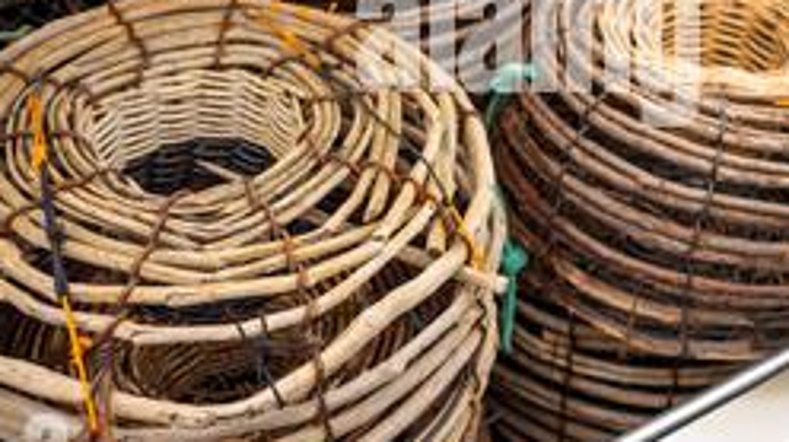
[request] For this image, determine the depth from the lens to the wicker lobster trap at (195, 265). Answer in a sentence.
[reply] It's 4.4ft away.
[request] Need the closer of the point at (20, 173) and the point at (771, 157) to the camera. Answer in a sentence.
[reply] The point at (20, 173) is closest.
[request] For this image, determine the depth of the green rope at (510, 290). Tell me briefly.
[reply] 5.7ft from the camera.
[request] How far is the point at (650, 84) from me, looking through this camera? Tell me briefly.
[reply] 5.9ft or so.
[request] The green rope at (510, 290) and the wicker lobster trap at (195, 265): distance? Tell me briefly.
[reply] Approximately 1.8ft.
